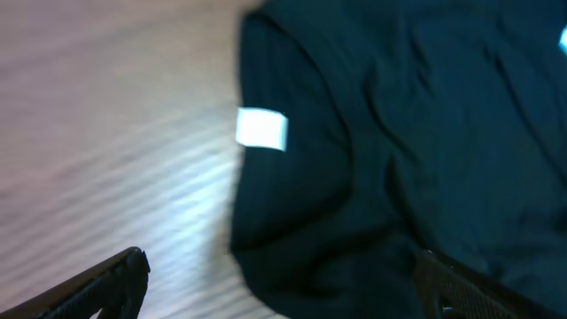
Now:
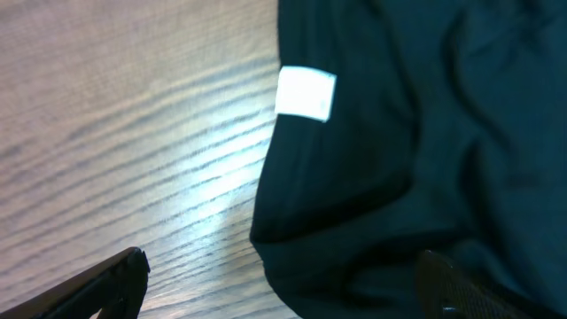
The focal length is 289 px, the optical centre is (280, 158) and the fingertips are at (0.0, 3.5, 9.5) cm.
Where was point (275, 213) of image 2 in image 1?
[246, 227]
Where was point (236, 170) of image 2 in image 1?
[212, 195]
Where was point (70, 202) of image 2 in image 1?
[62, 236]
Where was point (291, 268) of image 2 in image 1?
[263, 269]
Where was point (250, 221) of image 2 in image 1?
[225, 236]
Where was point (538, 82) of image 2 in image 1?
[431, 111]
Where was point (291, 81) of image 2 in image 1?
[251, 120]
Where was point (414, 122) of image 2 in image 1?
[348, 146]
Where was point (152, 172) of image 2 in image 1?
[138, 203]
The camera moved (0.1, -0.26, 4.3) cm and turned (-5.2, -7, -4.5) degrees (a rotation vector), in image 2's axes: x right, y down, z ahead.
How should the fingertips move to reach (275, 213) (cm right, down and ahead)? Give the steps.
Match in image 1: (246, 227)
Lens distortion: small
Without the rotation = (246, 227) rotated by (5.2, 7, 4.5) degrees = (278, 198)
Shift in y = 198 - 213 = -15 px
Pixels from centre = 198 - 158 = 40 px
Depth = (focal length * move down - pixels from centre * move ahead) / shift = (289 * (-0.26) - 40 * 4.3) / (-15) = (-75.14 - 172) / (-15) = -247.14 / (-15) = 16.5 cm
Right of the camera = (x - centre x) * depth / focal length = (275 - 280) * 16.5 / 289 = -0.3 cm
Down from the camera = (y - centre y) * depth / focal length = (213 - 158) * 16.5 / 289 = 3.1 cm
Offset = (right, down, depth) - fingertips = (-0.3, 3.1, 16.5) - (0.0, 3.5, 9.5) = (-0.3, -0.4, 7.0) cm
Would closing now pinch that exact spot? no
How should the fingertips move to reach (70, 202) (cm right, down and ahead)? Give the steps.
Match in image 1: (62, 236)
Lens distortion: small
Without the rotation = (62, 236) rotated by (5.2, 7, 4.5) degrees = (112, 189)
Shift in x = 112 - 70 = 42 px
Pixels from centre = 112 - 280 = -168 px
Depth = (focal length * move right - pixels from centre * move ahead) / shift = (289 * 0.1 - (-168) * 4.3) / 42 = (28.9 - (-722.4)) / 42 = 751.3 / 42 = 17.9 cm
Right of the camera: about -13.2 cm
Down from the camera: about 2.8 cm
Offset = (right, down, depth) - fingertips = (-13.2, 2.8, 17.9) - (0.0, 3.5, 9.5) = (-13.2, -0.7, 8.4) cm
Would closing now pinch that exact spot? no
